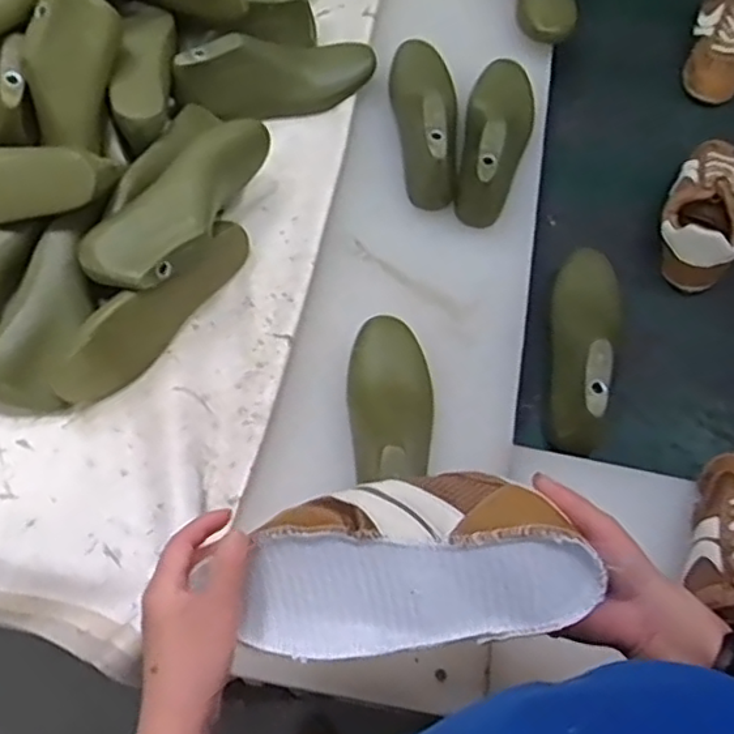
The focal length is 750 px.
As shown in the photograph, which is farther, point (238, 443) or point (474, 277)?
point (474, 277)

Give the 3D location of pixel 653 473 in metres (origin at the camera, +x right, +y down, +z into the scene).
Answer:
(0.273, 0.101, 0.717)

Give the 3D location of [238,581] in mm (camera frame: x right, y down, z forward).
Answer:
(-75, 125, 438)

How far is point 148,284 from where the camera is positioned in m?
0.68

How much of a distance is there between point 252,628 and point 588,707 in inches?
8.30

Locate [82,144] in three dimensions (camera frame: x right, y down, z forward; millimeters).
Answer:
(-294, -230, 780)

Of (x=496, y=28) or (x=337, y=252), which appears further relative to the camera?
(x=496, y=28)

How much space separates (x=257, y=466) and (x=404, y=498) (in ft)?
0.94

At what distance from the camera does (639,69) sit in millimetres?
1100

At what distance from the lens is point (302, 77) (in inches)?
35.30

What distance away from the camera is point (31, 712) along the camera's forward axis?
135.6cm

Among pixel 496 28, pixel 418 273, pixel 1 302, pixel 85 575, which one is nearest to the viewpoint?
pixel 85 575

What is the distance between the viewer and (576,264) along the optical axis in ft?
2.82

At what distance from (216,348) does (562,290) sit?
38.7 centimetres

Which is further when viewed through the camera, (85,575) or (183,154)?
(183,154)

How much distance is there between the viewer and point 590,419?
0.72 m

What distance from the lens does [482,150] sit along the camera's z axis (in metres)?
0.81

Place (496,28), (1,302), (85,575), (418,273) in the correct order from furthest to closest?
(496,28), (418,273), (1,302), (85,575)

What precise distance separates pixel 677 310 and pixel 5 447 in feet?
2.37

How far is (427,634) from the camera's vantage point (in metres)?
0.44

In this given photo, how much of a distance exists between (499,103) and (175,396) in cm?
50.3

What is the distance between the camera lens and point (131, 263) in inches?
26.75

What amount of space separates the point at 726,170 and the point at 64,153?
762mm
